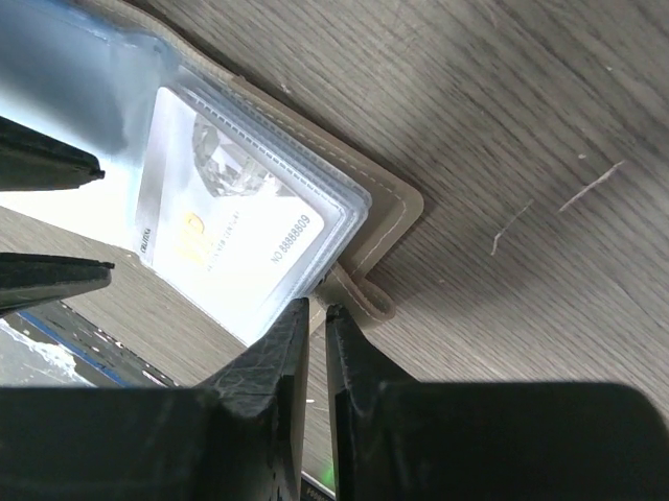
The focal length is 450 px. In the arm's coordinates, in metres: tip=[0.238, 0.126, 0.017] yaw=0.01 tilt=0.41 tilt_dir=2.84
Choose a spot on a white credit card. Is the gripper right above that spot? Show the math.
White credit card: pixel (230, 229)
Where the gripper would land: (329, 287)
Error right in the image ≈ -0.027 m
Error up in the image ≈ 0.028 m
Image right, in the arm's axes = (cos(yaw), sin(yaw)) = (cos(0.01), sin(0.01)) = (1.000, 0.010)
Image up, in the arm's axes = (-sin(yaw), cos(yaw)) = (-0.010, 1.000)
Move = error right × image right + error up × image up = -0.027 × (1.000, 0.010) + 0.028 × (-0.010, 1.000) = (-0.027, 0.028) m
Goal = tip + move = (0.238, 0.126) + (-0.027, 0.028) = (0.211, 0.154) m
Distance to move = √((-0.027)² + 0.028²) = 0.039 m
Lined up (within 0.02 m)? 0.039 ≥ 0.02, so no
